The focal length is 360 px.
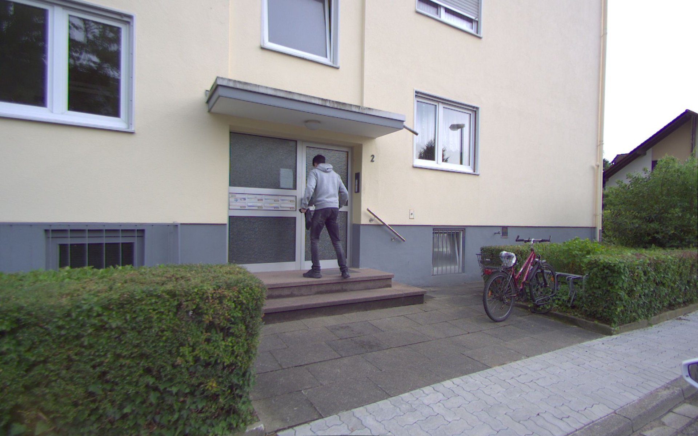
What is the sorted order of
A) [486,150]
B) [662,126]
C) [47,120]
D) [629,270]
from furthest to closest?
[662,126]
[486,150]
[629,270]
[47,120]

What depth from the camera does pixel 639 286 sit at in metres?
5.00

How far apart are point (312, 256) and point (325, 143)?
80.8 inches

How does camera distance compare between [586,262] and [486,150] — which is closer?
[586,262]

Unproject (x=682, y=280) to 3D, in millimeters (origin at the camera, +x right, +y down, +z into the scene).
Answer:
(5471, 955, 5914)

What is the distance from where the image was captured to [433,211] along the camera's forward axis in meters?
7.00

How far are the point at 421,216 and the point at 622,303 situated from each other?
3268 millimetres

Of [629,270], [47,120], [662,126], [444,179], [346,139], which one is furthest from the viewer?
[662,126]

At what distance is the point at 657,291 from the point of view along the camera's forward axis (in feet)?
17.3

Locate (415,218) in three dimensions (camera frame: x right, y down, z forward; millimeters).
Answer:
(1198, -37, 6742)

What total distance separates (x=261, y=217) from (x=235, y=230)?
46 cm

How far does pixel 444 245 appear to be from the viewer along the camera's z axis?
24.2 ft

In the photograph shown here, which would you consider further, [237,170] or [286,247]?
[286,247]

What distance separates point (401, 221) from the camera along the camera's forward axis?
658 centimetres

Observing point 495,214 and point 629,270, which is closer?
point 629,270

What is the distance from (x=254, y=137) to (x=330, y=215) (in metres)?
2.03

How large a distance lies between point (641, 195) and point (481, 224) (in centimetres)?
362

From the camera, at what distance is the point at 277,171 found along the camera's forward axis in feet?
18.5

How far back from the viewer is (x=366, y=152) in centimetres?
618

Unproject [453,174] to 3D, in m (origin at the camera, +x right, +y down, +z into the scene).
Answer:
(2.07, -0.90, 7.25)

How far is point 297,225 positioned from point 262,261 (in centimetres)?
77

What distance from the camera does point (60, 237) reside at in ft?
13.6

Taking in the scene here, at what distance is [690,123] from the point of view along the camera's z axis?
104ft
